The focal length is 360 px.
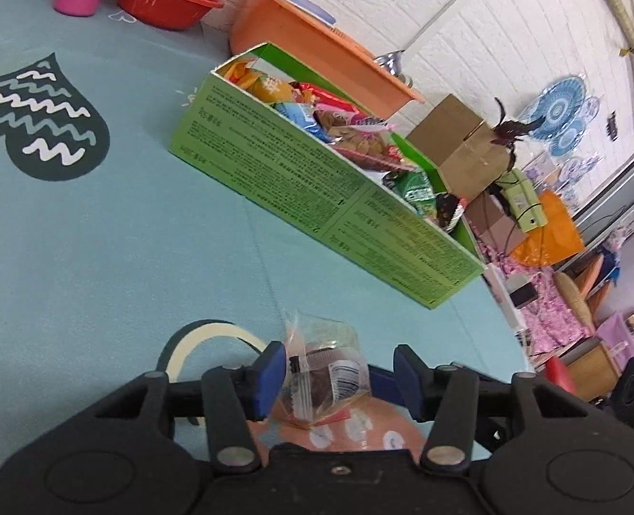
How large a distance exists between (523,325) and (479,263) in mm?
587

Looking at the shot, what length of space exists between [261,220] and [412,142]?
30.33 inches

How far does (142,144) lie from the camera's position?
224 millimetres

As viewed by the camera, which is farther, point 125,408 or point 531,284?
point 531,284

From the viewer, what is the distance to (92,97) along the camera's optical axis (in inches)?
8.62

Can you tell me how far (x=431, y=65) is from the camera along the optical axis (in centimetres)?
75.0

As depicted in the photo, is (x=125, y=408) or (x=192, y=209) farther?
(x=192, y=209)

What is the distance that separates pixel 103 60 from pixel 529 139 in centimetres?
129.8

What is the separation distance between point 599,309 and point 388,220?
354.0cm

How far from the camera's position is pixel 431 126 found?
86.7cm

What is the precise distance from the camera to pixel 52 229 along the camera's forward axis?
0.142 metres

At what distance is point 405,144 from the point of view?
428 mm

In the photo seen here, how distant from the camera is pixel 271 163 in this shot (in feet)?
0.788

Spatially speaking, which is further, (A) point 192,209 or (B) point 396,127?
(B) point 396,127

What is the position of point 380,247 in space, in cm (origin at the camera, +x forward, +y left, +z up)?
(28.3, -5.0, 0.8)

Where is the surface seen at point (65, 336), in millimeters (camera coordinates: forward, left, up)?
(120, 107, -32)

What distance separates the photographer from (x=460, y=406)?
0.243 feet

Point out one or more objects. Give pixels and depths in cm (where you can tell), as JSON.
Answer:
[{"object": "clear-wrapped snack", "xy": [327, 370]}, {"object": "green box", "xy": [307, 175], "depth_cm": 24.4}]
